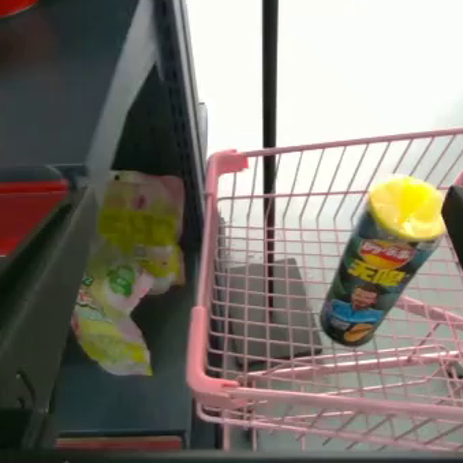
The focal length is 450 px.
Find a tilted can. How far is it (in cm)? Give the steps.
Pixel: (379, 267)
Edges: (346, 247), (414, 276)
Apparent span = √((414 - 346)² + (276 - 247)²) = 74 px
True span ≈ 6.7 cm
Distance = focal length × true span / apparent span = 450 × 6.7 / 74 = 40.7 cm
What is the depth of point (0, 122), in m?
0.253
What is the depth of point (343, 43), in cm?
226.0
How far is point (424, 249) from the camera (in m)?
0.383
